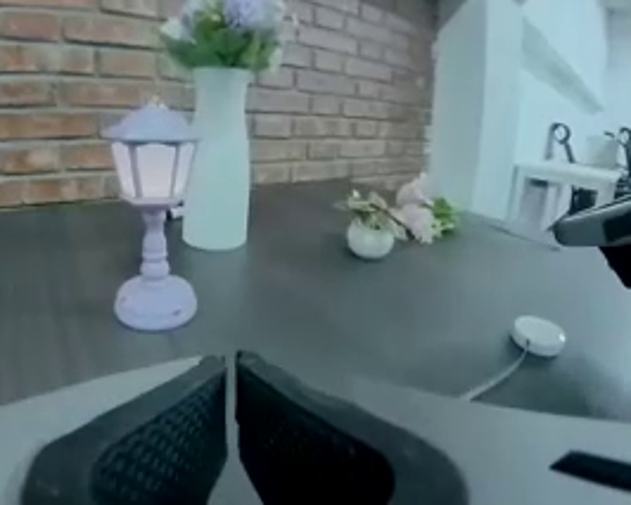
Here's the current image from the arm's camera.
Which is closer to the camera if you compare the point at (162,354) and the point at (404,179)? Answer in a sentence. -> The point at (162,354) is the nearer one.
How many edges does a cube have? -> Twelve edges
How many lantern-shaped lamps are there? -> Just one
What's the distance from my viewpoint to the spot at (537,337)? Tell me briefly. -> 332 millimetres, roughly.
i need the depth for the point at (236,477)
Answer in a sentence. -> That's 182 millimetres.
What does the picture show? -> A robot gripper's view of a table with a small lantern, a tall vase of flowers, a little round pot with flowers beside it, and a white disc on a cord.
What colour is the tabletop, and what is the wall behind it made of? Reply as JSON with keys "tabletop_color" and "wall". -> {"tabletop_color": "dark grey", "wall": "brick"}
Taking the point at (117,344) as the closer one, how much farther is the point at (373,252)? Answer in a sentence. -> It's 233 millimetres deeper.
